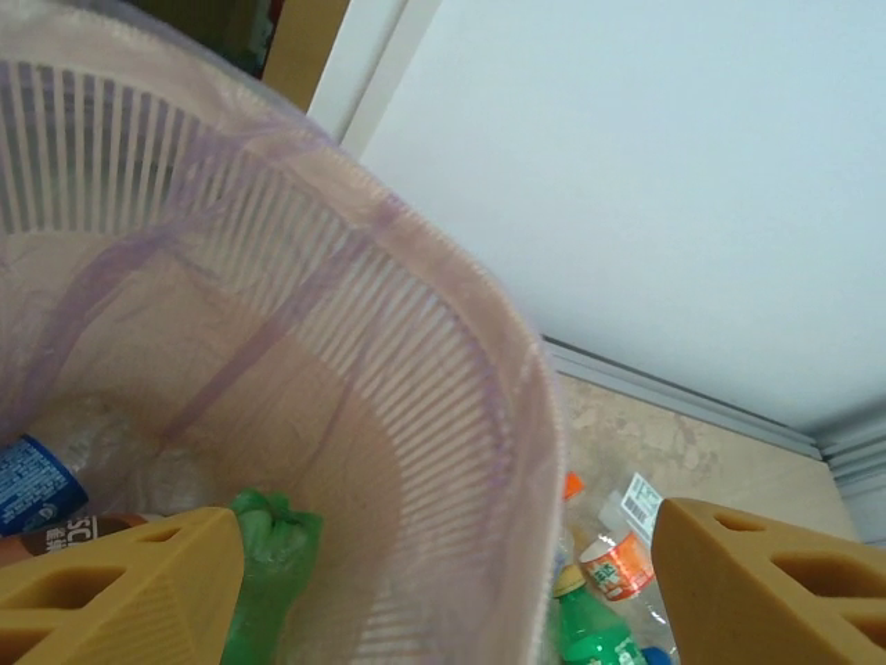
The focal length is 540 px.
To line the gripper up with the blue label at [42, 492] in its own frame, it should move 0.220 m to the left and 0.139 m down.
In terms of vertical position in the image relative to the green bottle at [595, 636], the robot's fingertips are further up.
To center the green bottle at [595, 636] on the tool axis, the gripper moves 0.126 m to the right and 0.342 m down.
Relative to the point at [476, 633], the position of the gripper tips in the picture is higher.
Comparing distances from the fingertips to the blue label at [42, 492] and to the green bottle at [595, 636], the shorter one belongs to the blue label.
